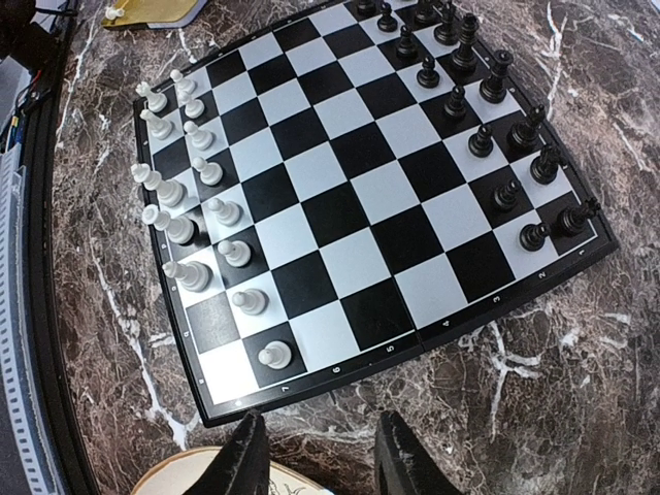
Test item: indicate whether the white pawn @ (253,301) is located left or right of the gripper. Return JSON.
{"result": "left"}
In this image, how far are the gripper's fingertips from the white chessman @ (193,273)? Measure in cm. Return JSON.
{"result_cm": 14.2}
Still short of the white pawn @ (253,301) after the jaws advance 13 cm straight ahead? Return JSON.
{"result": false}
